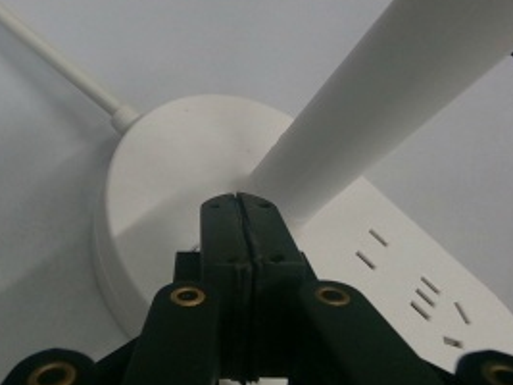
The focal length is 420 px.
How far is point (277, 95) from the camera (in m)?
0.22
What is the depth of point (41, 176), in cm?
14.8
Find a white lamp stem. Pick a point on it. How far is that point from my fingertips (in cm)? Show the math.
Where the fingertips would meet: at (231, 230), depth ≈ 11.4 cm
White lamp stem: at (460, 18), depth ≈ 6.8 cm
Forward = object depth - fingertip depth = 6.8 - 11.4 = -4.6 cm
Right of the fingertips ≈ 3.4 cm
Down from the fingertips ≈ -3.8 cm
Total distance = √(forward² + right² + down²) = √((-4.6)² + 3.4² + (-3.8)²) = 6.9 cm
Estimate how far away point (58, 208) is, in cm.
14.4
